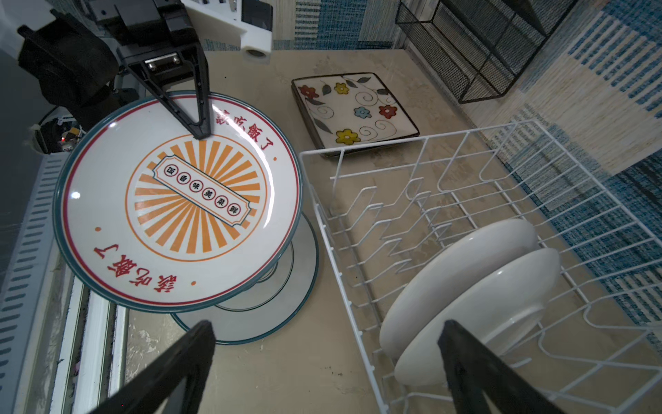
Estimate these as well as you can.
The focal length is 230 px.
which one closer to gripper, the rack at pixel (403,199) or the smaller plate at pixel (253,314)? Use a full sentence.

Looking at the rack at pixel (403,199) and the smaller plate at pixel (253,314), the one closer to the robot's fingers is the smaller plate.

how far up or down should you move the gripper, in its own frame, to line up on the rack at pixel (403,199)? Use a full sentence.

The gripper's vertical error to the rack at pixel (403,199), expressed in its own frame, is 99 mm down.

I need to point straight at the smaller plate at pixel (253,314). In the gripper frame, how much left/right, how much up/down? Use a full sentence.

To line the gripper up with the smaller plate at pixel (253,314) in its own frame, it should move 91 mm left and 164 mm down.

